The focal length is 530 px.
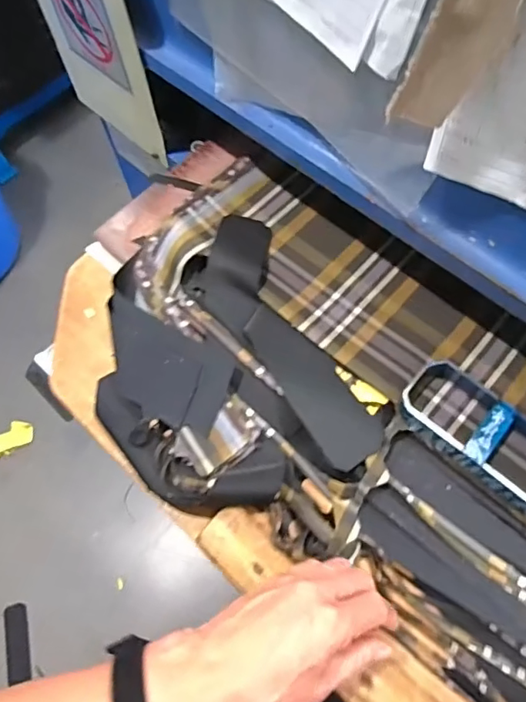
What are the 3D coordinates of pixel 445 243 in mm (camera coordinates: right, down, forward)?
(152, -90, 432)

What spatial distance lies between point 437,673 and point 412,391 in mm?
218

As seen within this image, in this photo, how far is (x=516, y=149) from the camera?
33.3 cm

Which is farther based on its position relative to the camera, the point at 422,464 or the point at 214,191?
the point at 214,191

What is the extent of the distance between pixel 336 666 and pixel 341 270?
1.107 ft

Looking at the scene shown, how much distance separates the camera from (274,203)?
56.8 centimetres

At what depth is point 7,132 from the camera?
174.7 cm

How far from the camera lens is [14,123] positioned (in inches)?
68.65

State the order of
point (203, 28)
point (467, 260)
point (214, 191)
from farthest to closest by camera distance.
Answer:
point (214, 191) > point (203, 28) > point (467, 260)

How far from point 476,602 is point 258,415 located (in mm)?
230

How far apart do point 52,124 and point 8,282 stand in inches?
22.73

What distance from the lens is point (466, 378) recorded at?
1.562 feet

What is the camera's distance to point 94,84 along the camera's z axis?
67.4 centimetres

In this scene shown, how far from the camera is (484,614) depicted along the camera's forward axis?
1.394 ft

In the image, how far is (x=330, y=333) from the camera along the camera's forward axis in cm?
50.3

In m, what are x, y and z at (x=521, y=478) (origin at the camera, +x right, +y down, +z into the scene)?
(0.220, 0.106, 0.453)

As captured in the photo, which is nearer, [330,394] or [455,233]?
[455,233]

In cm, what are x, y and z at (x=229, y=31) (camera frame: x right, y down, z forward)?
(-2.9, -28.2, 44.9)

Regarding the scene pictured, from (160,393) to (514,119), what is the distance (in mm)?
359

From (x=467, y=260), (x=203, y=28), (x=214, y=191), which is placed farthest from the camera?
(x=214, y=191)

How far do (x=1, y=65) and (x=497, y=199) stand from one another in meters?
1.741

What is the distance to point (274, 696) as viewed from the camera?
33.5cm

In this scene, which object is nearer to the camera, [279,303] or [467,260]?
[467,260]
